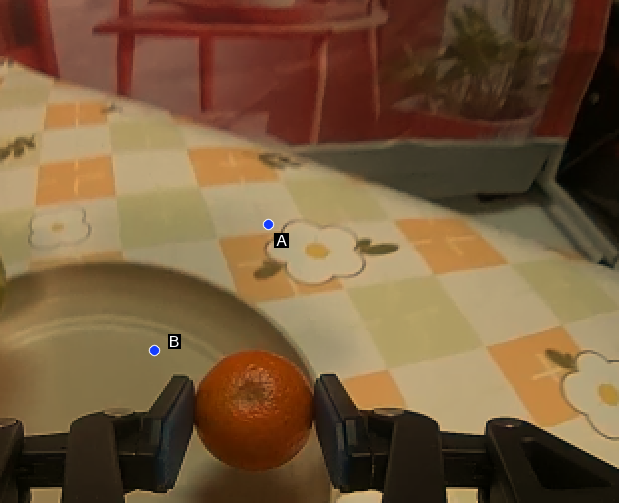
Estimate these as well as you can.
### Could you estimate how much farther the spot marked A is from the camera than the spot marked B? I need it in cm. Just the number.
9.3

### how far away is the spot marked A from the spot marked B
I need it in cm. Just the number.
12.0

